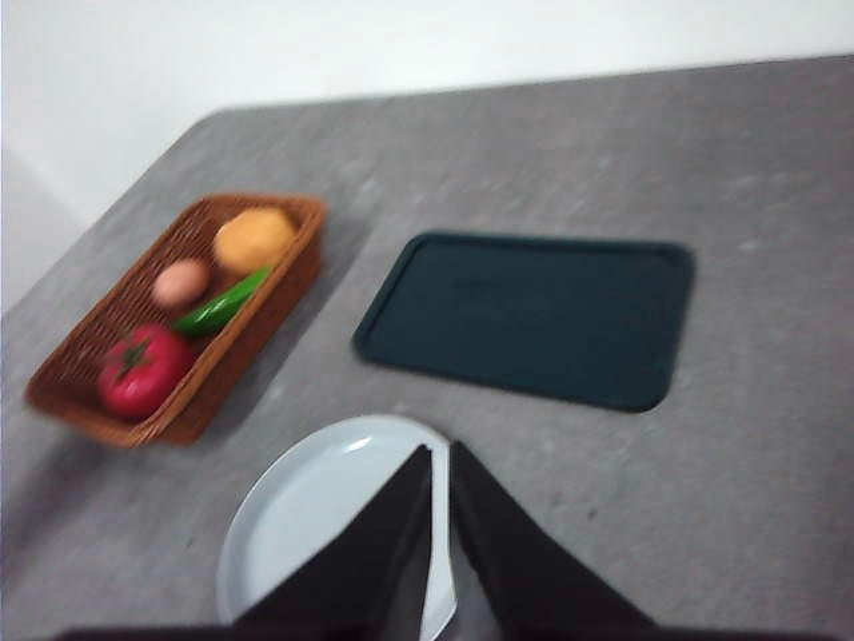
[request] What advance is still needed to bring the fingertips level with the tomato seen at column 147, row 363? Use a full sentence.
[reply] Counting only the direction the gripper points, the tomato seen at column 147, row 363 is ahead of the jaw tips by 34.2 centimetres.
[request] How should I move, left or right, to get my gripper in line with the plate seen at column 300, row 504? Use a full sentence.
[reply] To reach the plate seen at column 300, row 504, the hand has to go left.
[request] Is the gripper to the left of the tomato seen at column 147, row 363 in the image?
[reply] no
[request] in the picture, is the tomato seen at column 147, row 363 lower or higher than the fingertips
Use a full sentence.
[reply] In the picture, the tomato seen at column 147, row 363 appears higher than the fingertips.
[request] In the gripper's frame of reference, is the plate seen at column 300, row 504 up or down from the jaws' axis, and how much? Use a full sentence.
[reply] In the tool frame, the up-or-down offset from the tool line to the plate seen at column 300, row 504 is 21.8 centimetres down.
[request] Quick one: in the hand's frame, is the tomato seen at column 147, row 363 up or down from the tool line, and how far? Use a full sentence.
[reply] In the tool frame, the vertical correction needed to align with the tomato seen at column 147, row 363 is 14.0 centimetres down.
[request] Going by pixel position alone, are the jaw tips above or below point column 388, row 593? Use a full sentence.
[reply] The jaw tips appear above point column 388, row 593 in the photo.
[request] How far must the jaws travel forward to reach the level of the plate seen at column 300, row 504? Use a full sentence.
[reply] The fingertips would draw level with the plate seen at column 300, row 504 after a forward move of 26.4 centimetres.
